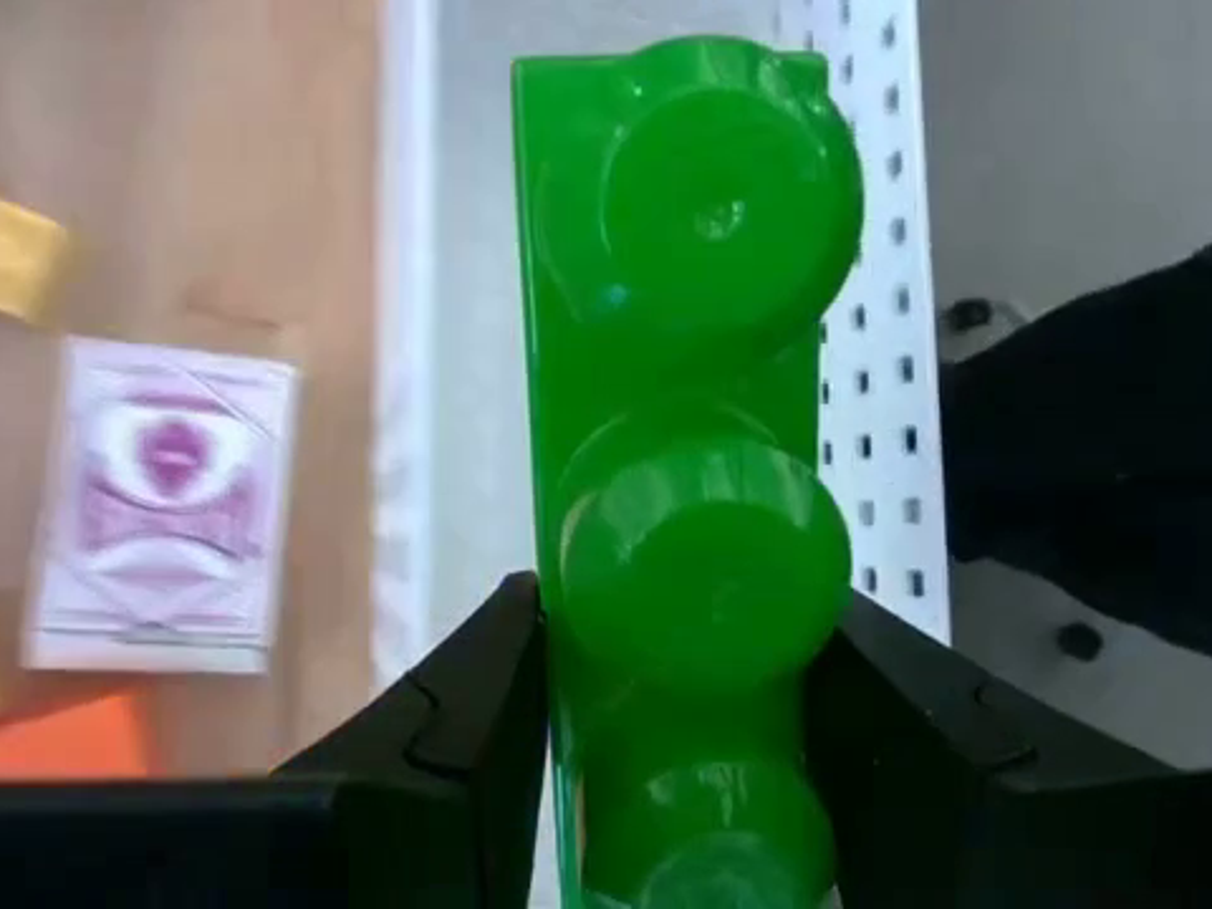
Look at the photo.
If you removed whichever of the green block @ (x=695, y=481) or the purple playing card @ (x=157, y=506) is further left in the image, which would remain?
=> The green block
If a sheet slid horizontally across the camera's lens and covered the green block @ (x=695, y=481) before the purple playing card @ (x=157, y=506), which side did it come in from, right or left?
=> Right
